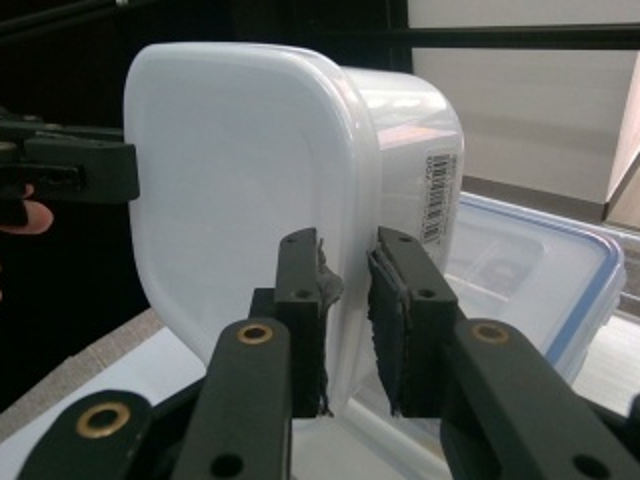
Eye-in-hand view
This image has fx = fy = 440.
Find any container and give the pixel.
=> (x=235, y=169)
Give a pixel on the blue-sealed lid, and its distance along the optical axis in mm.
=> (x=527, y=271), 213mm
